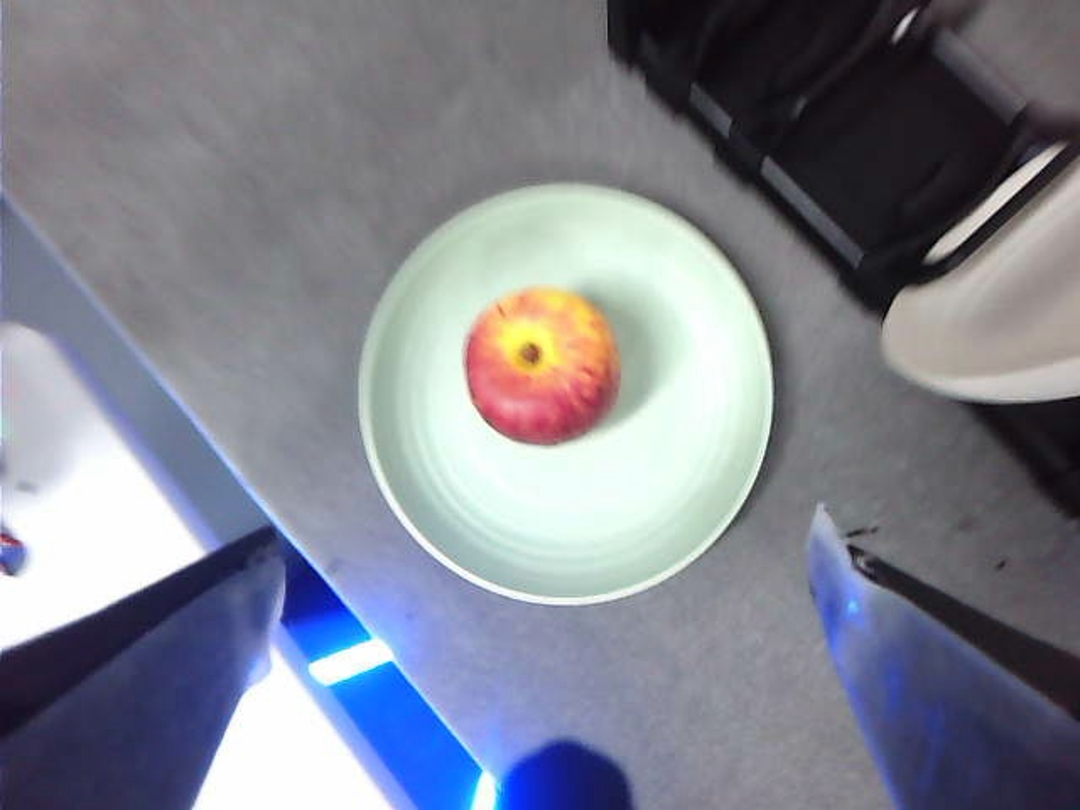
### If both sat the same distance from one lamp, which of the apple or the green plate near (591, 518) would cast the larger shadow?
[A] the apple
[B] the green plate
[B]

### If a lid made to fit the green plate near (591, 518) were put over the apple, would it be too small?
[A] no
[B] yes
[A]

